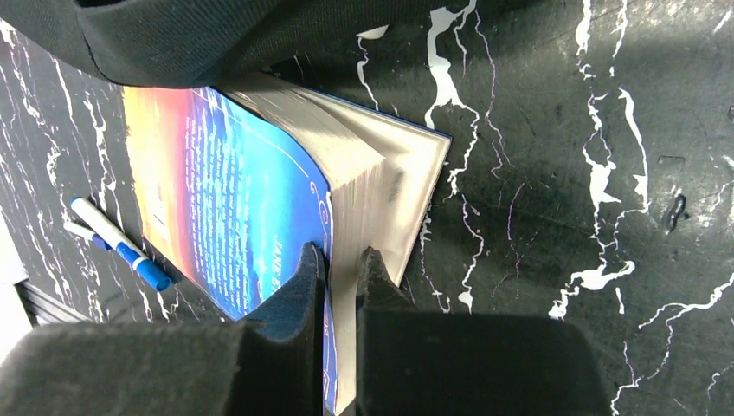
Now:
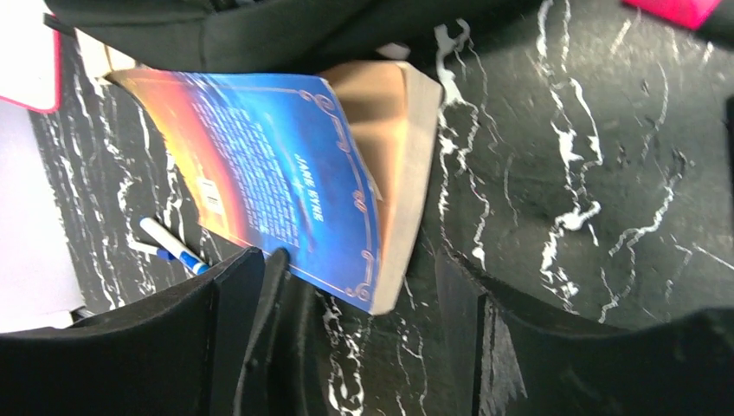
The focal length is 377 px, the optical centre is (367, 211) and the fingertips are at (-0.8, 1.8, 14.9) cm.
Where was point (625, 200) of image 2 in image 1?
[672, 265]
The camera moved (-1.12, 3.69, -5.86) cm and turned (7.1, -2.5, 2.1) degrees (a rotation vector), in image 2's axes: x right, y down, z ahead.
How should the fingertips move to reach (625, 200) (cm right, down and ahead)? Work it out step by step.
Match in image 1: (672, 265)
Lens distortion: small
Corrected for the turn = (672, 265) rotated by (-7.1, 2.5, -2.1) degrees = (711, 304)
Shift in y = 304 - 200 = 104 px
Pixels from centre = 304 - 211 = 93 px
Depth = (focal length * move down - pixels from centre * move ahead) / shift = (377 * 3.69 - 93 * (-5.86)) / 104 = (1391.13 - (-544.98)) / 104 = 1936.11 / 104 = 18.6 cm
Right of the camera ≈ 12.9 cm
Down from the camera ≈ -0.6 cm
Offset = (right, down, depth) - fingertips = (12.9, -0.6, 18.6) - (-0.8, 1.8, 14.9) = (13.7, -2.4, 3.7) cm
Is that point where the fingertips would close? no
